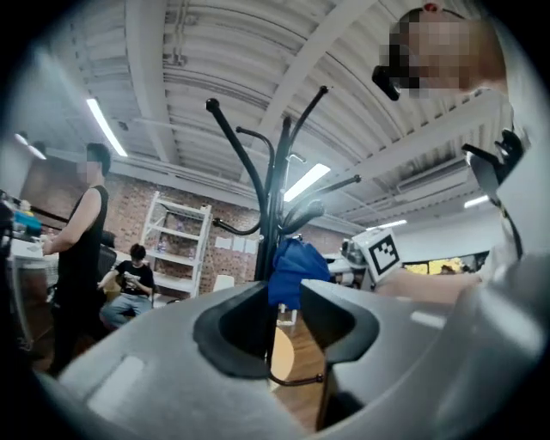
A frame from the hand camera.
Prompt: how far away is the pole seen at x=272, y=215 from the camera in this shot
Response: 23.5 cm

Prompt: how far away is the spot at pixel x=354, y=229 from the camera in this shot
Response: 422.4 cm

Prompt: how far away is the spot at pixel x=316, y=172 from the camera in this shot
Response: 145.0 cm

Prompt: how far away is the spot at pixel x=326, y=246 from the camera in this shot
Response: 353.5 cm

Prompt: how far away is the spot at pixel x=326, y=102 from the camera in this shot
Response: 108.2 cm

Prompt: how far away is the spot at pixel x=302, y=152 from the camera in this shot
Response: 186.2 cm

